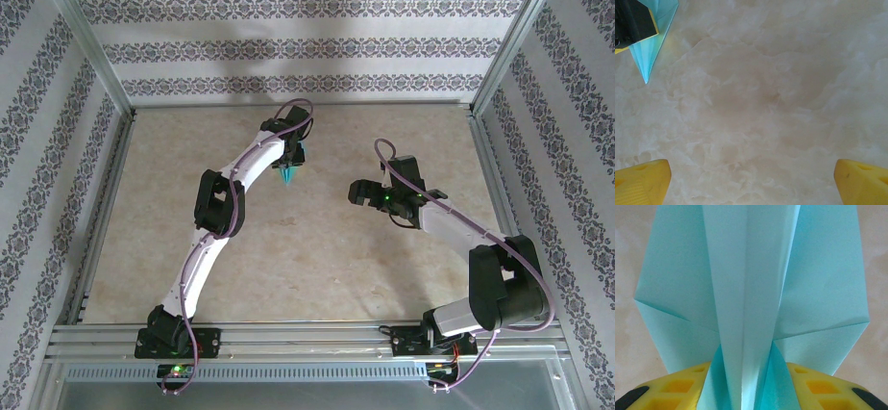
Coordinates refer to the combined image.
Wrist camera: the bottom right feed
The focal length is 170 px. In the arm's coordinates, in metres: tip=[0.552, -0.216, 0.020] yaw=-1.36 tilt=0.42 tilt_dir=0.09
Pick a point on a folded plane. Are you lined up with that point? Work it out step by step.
Folded plane: at (751, 290)
Where the gripper would land: (750, 370)
Error right in the image ≈ 0.000 m
Error up in the image ≈ 0.043 m
Image right, in the arm's axes = (cos(yaw), sin(yaw)) = (cos(-1.36), sin(-1.36)) = (0.209, -0.978)
Image up, in the arm's axes = (-sin(yaw), cos(yaw)) = (0.978, 0.209)
Move = error right · image right + error up · image up = 0.000 · (0.209, -0.978) + 0.043 · (0.978, 0.209) = (0.042, 0.009) m
Goal = tip + move = (0.552, -0.216) + (0.042, 0.009) = (0.594, -0.207) m
Distance to move = √(0.042² + 0.009²) = 0.043 m
Lined up (within 0.02 m)? 0.043 ≥ 0.02, so no
